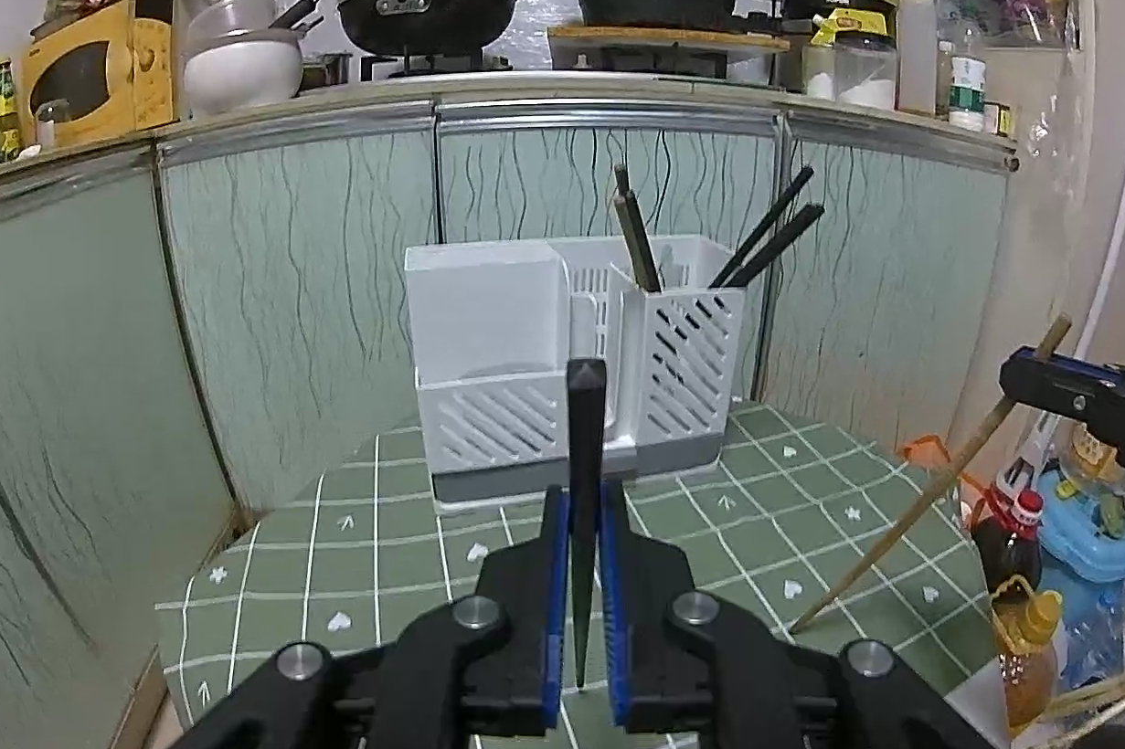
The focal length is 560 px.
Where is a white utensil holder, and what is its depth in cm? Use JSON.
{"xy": [499, 312], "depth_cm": 37.3}
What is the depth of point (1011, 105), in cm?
63.8
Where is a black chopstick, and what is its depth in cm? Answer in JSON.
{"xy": [809, 214], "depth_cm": 34.3}
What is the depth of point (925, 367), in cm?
81.8
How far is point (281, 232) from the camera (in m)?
0.692
